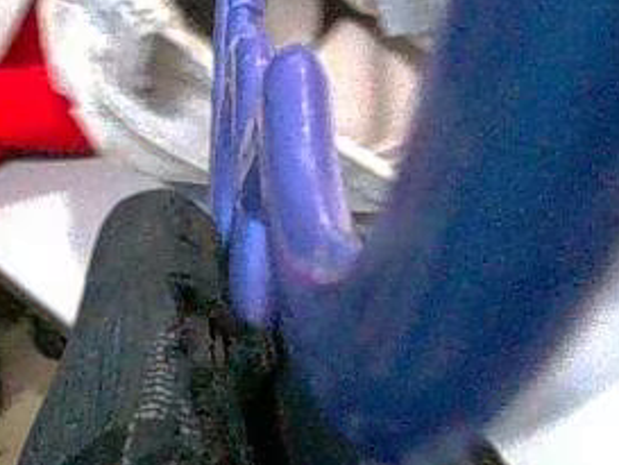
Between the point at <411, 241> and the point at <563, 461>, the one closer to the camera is the point at <411, 241>.
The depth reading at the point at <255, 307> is 7.2 centimetres.
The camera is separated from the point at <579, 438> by 22.7 centimetres.
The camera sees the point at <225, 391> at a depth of 6.7 centimetres.
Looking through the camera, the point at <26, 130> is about 38.9 centimetres away.
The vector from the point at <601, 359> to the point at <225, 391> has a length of 18.9 centimetres.
